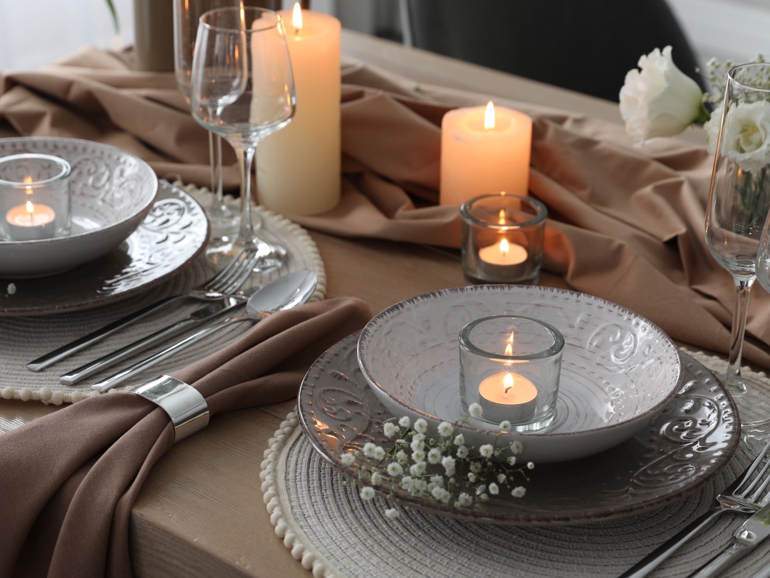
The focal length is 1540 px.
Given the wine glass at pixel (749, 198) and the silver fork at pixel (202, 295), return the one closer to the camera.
wine glass
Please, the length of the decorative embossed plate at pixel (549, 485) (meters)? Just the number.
0.247
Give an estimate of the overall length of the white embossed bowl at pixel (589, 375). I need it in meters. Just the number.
0.202
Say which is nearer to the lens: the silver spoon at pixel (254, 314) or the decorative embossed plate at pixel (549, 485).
decorative embossed plate
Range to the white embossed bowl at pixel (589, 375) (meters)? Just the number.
0.964
